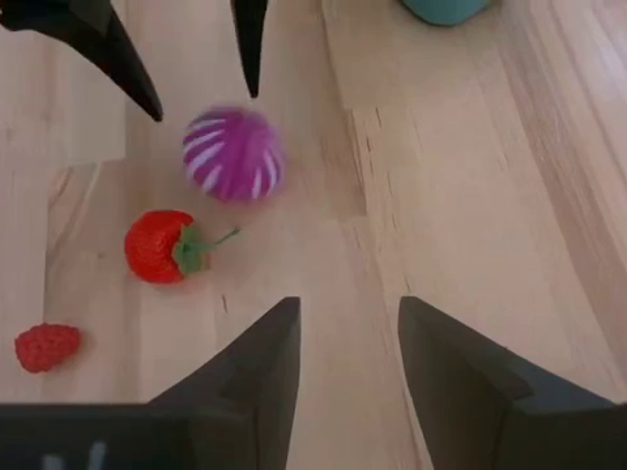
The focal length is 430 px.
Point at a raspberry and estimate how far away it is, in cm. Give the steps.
Location: (47, 346)
Endpoints: (40, 324), (60, 365)
Size in pixels = √((60 - 40)² + (365 - 324)²) = 46 px
True size ≈ 2.3 cm
Distance = focal length × true size / size in pixels = 430 × 2.3 / 46 = 21.5 cm
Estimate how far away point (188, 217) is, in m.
0.217
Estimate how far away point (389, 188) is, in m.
0.254
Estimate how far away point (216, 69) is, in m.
0.281
